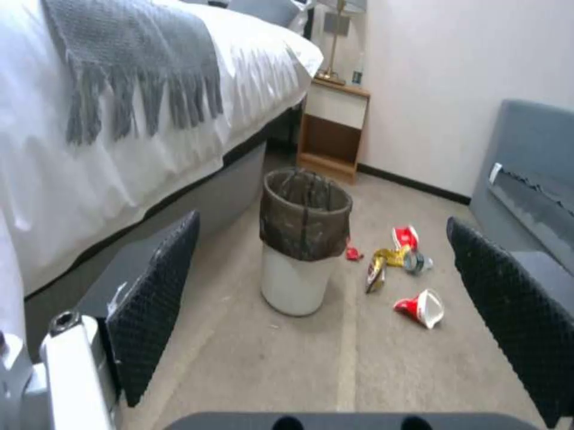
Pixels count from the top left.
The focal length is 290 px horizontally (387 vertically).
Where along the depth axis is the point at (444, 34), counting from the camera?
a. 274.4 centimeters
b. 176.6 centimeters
b.
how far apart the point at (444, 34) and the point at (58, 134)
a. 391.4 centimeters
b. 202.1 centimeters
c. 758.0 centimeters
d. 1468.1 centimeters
b.
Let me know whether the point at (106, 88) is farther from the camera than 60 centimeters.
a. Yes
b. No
b.
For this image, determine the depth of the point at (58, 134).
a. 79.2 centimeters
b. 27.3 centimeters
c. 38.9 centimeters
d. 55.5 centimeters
c.
